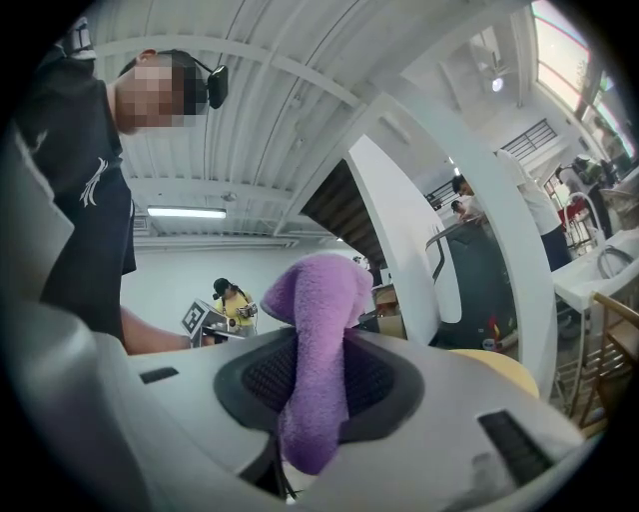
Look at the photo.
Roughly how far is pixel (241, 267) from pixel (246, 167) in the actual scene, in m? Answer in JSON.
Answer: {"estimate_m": 2.27}
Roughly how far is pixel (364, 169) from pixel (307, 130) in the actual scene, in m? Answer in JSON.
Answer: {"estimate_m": 0.80}
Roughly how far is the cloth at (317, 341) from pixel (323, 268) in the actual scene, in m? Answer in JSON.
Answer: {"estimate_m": 0.05}
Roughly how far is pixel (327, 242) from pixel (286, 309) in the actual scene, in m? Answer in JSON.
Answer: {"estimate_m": 4.61}
